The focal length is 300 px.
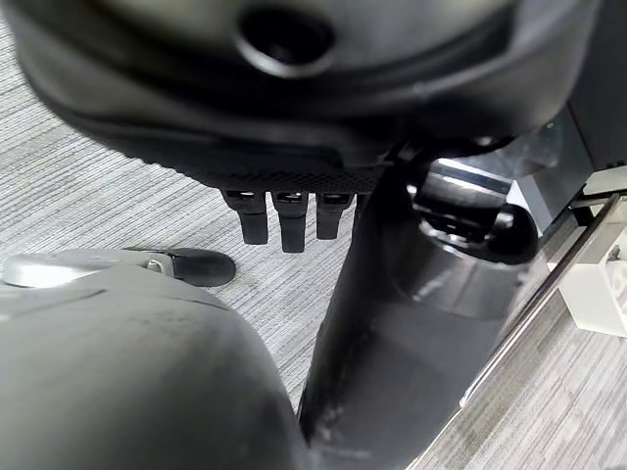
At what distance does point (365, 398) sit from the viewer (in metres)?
0.08

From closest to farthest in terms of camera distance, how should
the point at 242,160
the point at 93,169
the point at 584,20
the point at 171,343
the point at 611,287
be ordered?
the point at 584,20
the point at 242,160
the point at 171,343
the point at 93,169
the point at 611,287

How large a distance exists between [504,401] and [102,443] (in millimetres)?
1071

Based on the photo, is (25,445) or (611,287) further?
(611,287)

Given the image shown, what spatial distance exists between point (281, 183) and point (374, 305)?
45 millimetres

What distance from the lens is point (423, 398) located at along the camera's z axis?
72mm

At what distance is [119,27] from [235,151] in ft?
0.08

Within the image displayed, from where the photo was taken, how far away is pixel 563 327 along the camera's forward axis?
3.280ft

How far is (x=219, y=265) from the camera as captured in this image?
56.5 cm

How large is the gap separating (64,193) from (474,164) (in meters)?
0.68

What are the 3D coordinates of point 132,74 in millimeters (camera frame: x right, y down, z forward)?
(-31, -27, 47)

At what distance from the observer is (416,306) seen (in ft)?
0.20

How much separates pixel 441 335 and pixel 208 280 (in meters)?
0.55

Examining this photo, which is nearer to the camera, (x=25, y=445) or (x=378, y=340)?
(x=378, y=340)

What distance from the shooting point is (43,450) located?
0.09 m

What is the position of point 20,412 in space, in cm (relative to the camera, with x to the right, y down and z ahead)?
(-10.6, 5.7, 9.9)

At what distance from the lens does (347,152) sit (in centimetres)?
6.1

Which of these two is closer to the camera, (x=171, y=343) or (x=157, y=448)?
(x=157, y=448)

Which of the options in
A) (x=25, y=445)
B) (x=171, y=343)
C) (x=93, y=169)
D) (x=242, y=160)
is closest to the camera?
(x=242, y=160)

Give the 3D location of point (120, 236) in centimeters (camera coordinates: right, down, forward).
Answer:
(-38.3, -1.8, 54.8)

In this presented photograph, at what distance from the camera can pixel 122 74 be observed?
4.7 cm

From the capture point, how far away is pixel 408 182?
0.06 meters

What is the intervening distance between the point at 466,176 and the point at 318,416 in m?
0.08
